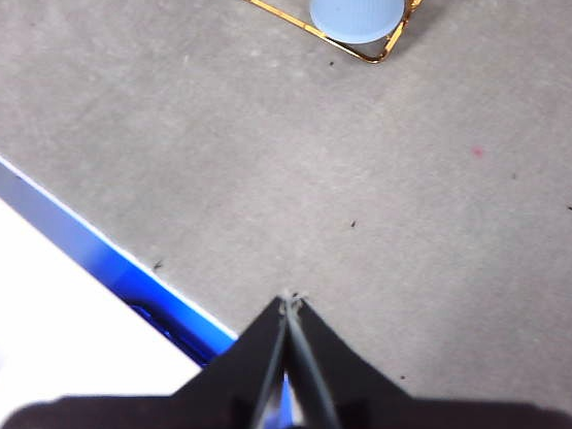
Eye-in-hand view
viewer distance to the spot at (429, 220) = 38.9cm
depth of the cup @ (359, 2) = 37.0cm
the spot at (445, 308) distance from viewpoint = 36.2cm
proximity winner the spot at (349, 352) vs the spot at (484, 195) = the spot at (349, 352)
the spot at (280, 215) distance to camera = 38.9cm
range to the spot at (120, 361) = 33.7cm
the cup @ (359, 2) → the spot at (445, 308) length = 25.1cm
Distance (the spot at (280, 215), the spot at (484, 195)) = 17.5cm
